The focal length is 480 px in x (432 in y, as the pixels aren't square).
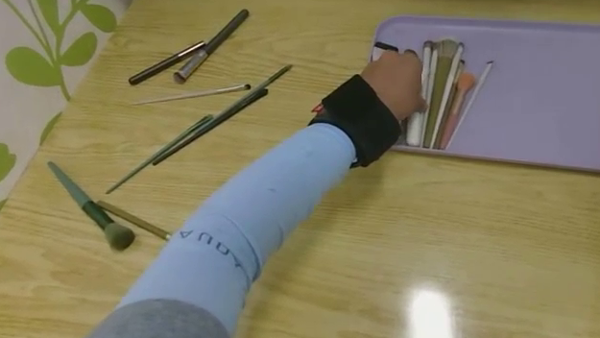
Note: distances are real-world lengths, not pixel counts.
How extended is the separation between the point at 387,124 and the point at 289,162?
10.1 cm

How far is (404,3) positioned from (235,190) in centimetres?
45.0

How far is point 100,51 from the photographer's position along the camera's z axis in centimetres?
65.8

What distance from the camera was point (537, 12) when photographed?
0.599m

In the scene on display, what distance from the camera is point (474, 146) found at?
499 mm

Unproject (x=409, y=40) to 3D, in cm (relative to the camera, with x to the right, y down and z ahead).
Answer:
(13.5, -17.7, 58.5)

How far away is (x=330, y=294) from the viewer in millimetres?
443

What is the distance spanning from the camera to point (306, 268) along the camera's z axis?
0.457 m

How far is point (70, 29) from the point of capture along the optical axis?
58.7cm

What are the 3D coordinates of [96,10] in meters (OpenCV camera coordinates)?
(-0.275, -0.238, 0.631)

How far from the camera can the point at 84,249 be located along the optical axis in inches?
19.58

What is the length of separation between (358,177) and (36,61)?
39.5 cm

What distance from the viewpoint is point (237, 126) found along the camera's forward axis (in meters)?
0.560

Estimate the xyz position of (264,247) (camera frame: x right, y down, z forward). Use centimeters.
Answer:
(-2.4, 5.7, 32.6)

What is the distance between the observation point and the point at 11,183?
1.800 feet
